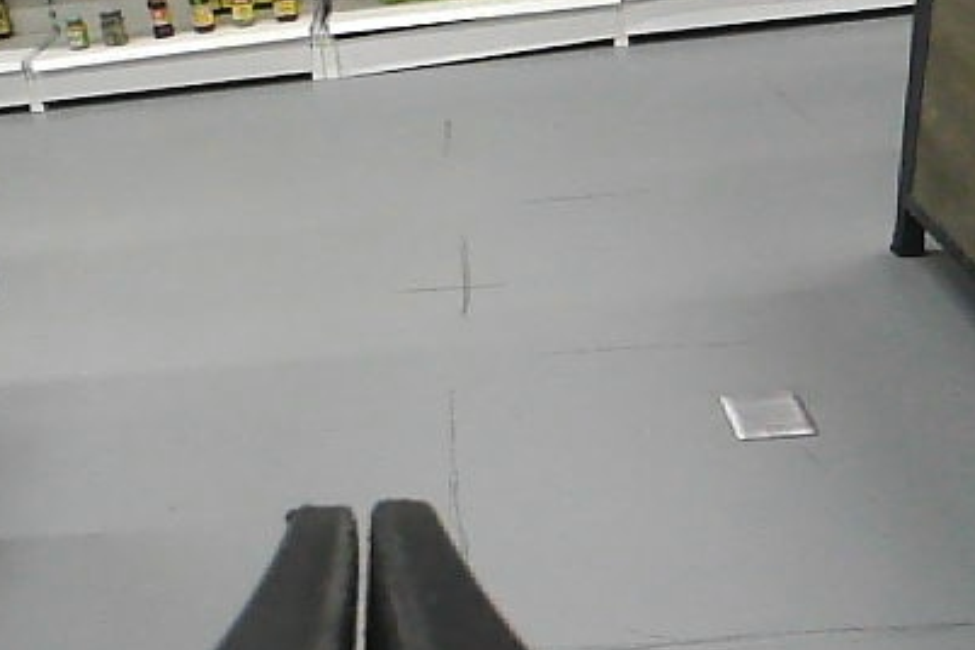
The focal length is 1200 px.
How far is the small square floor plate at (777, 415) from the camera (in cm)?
175.6
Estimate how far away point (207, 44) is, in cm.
372.3
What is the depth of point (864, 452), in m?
1.684
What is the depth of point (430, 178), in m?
2.861
